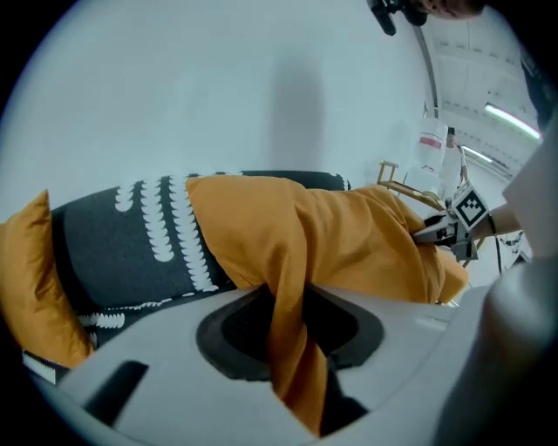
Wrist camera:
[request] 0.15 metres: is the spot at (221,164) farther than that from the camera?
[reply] yep
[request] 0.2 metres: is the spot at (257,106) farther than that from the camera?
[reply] yep
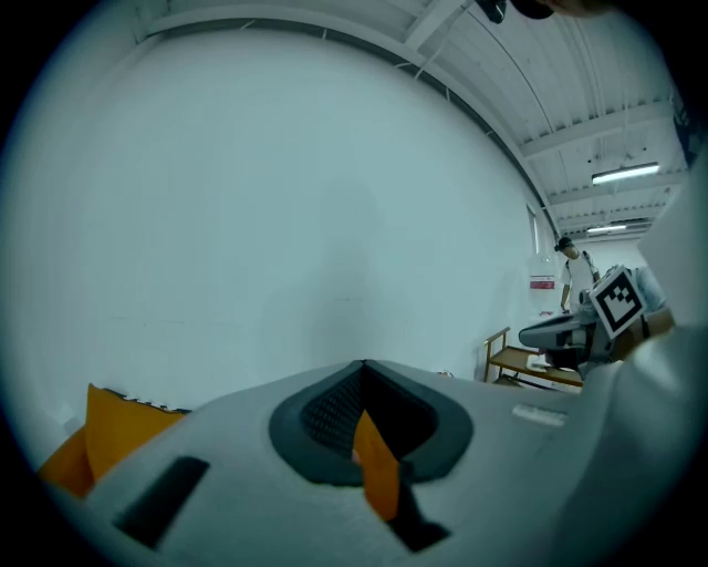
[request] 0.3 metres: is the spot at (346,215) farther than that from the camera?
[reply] yep
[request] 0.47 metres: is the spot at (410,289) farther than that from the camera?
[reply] yep
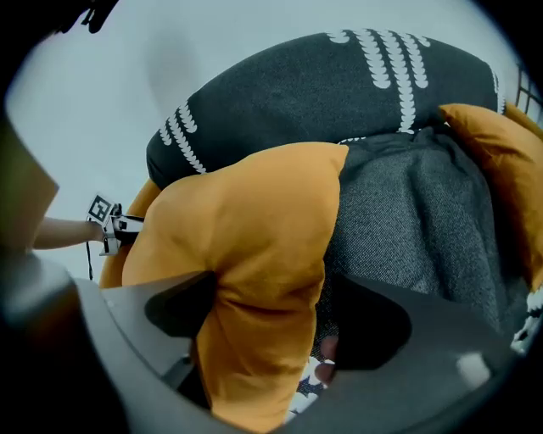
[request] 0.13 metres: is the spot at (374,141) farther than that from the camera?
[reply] yep
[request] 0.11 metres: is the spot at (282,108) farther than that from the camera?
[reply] yep
